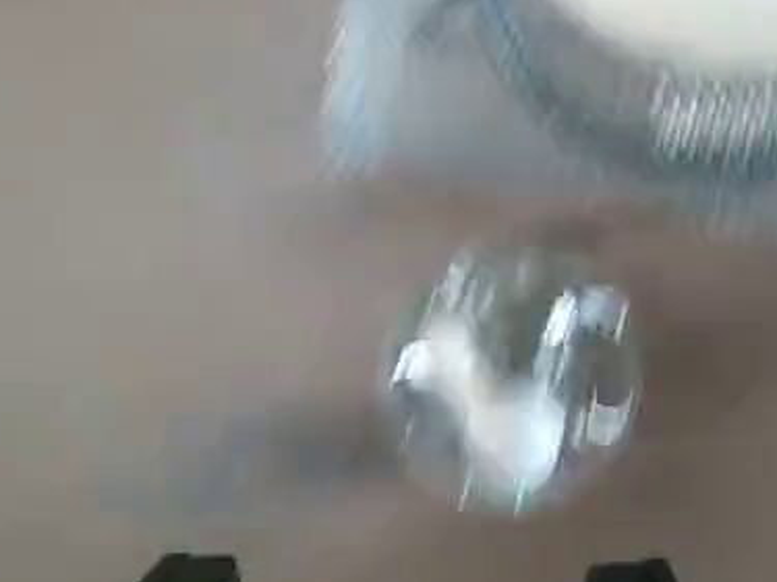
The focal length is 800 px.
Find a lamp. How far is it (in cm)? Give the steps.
Pixel: (514, 371)
Edges: (514, 247), (514, 512)
Apparent span = 512 - 247 = 265 px
Physical span ≈ 9.6 cm
Depth = focal length · physical span / apparent span = 800 · 9.6 / 265 = 29.0 cm
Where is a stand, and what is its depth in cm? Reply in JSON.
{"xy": [713, 44], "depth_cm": 13.5}
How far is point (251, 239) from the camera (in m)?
0.276
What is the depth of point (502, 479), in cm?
28.8
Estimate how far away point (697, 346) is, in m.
0.275
